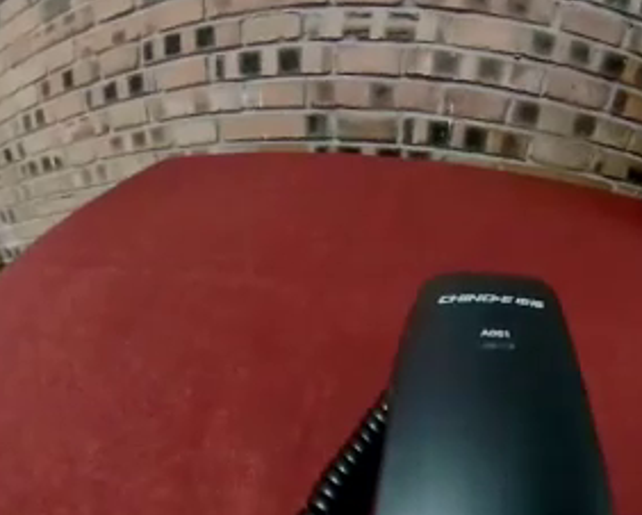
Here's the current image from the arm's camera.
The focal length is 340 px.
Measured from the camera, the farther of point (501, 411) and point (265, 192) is point (265, 192).
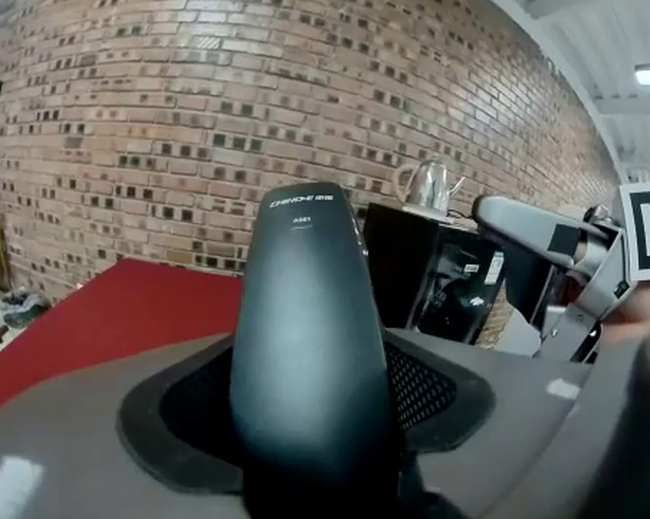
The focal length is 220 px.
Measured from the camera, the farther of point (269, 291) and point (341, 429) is point (269, 291).
